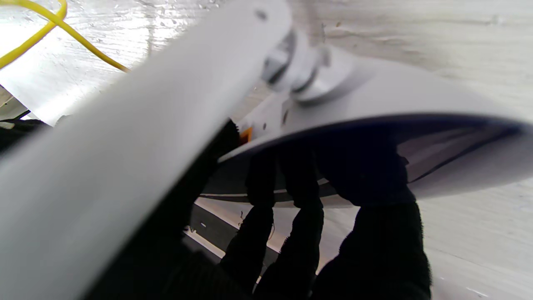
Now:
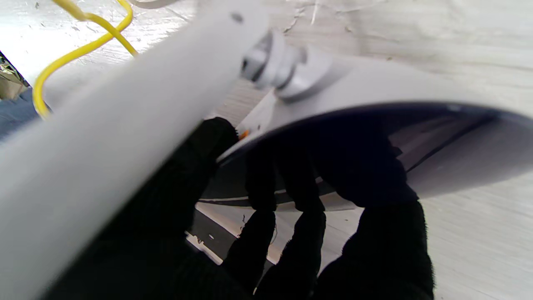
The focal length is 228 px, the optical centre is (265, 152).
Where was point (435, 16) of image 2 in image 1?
out of view
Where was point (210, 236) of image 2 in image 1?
[202, 224]
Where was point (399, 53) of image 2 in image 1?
[348, 15]
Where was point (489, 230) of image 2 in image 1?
[457, 195]
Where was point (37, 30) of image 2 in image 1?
out of view
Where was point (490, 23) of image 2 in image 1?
out of view
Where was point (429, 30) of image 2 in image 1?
out of view
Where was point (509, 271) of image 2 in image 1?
[480, 234]
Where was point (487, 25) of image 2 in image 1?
out of view
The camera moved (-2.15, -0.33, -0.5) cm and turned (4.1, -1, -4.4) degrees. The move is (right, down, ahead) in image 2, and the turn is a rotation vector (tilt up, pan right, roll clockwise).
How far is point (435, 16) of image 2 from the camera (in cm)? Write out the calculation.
In image 1: out of view, so can't triangulate
Estimated depth ≈ 9.3 cm
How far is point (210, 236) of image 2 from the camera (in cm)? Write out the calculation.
In image 1: (202, 224)
Lens distortion: small
Corrected for the turn = (202, 224) rotated by (-4.1, 1, 4.4) degrees = (199, 237)
Shift in x = 199 - 210 = -11 px
Pixels from centre = 199 - 265 = -66 px
Depth = (focal length * move right - pixels from centre * move ahead) / shift = (228 * (-2.15) - (-66) * (-0.5)) / (-11) = (-490.2 - 33) / (-11) = -523.2 / (-11) = 47.6 cm
